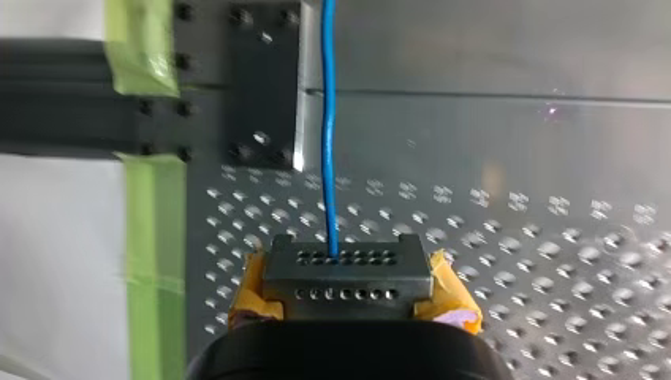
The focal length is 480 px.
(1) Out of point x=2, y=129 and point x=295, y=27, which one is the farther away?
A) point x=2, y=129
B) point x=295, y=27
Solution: A) point x=2, y=129
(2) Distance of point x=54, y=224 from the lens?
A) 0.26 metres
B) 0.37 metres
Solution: B) 0.37 metres
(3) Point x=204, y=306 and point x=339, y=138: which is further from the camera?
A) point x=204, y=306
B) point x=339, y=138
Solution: A) point x=204, y=306
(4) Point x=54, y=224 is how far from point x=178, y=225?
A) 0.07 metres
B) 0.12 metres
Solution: B) 0.12 metres
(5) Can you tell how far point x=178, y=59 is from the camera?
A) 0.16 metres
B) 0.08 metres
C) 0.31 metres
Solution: C) 0.31 metres
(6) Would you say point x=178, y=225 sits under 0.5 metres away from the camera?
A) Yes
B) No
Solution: A) Yes
